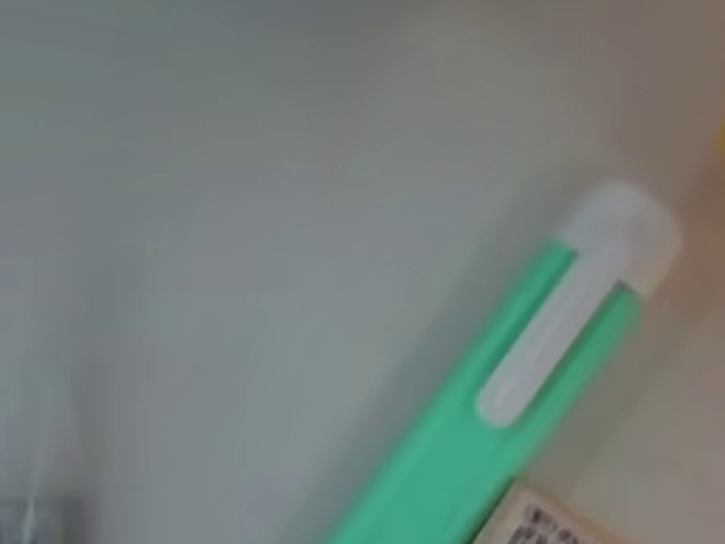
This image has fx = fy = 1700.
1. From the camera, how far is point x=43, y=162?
Around 0.239 metres.
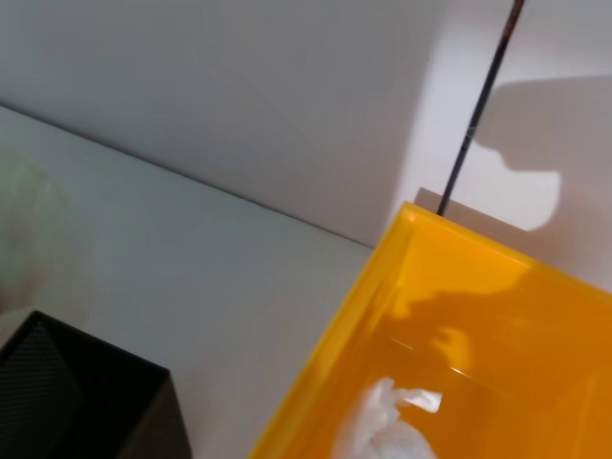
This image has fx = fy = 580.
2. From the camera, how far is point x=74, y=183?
Around 0.461 metres.
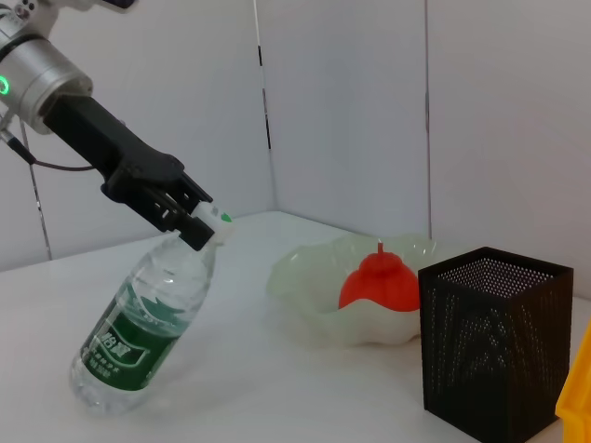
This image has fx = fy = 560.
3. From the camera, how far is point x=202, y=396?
Around 0.465 metres.
